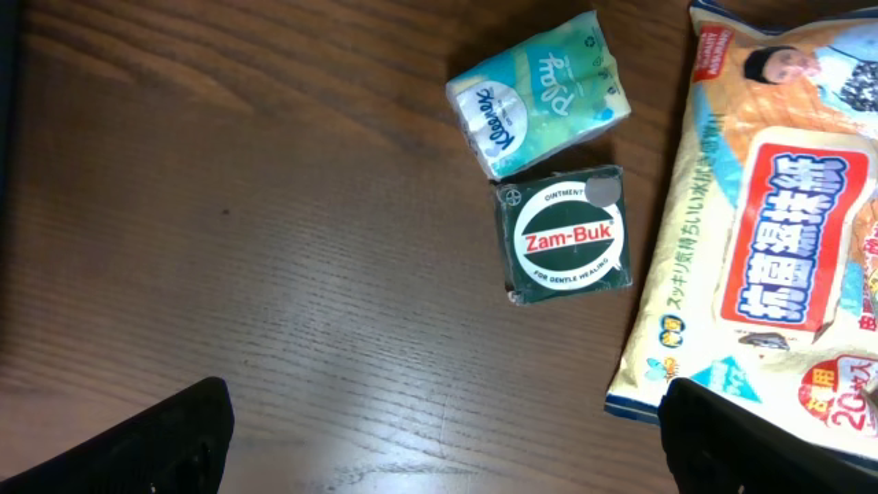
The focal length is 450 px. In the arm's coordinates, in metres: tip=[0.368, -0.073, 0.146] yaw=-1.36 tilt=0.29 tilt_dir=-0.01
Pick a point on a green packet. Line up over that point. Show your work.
Green packet: pixel (538, 98)
Spot straight below the gripper: (423, 259)
Gap right in the picture ≈ 0.051 m
Gap up in the picture ≈ 0.082 m
Picture right, in the arm's axes = (cos(yaw), sin(yaw)) = (cos(-1.36), sin(-1.36)) = (0.209, -0.978)
Picture up, in the arm's axes = (-sin(yaw), cos(yaw)) = (0.978, 0.209)
Move = gap right · picture right + gap up · picture up = 0.051 · (0.209, -0.978) + 0.082 · (0.978, 0.209) = (0.091, -0.033) m
New position = tip + move = (0.368, -0.073) + (0.091, -0.033) = (0.459, -0.106) m
Length of the move = √(0.091² + (-0.033)²) = 0.097 m
Lined up to begin with (within 0.02 m)? 0.097 ≥ 0.02, so no
